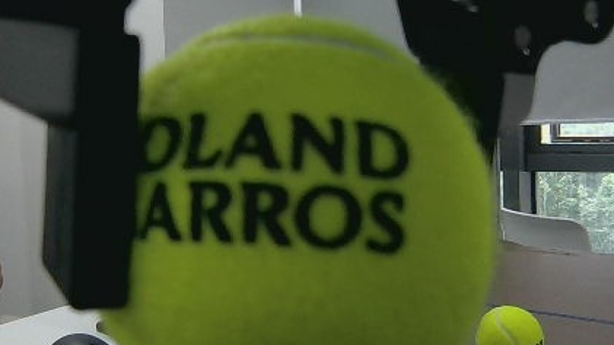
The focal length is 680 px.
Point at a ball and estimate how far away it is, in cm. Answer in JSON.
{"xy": [315, 246], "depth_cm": 10.0}
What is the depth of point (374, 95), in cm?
10.8
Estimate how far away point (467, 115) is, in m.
0.146
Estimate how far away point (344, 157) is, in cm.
10.3
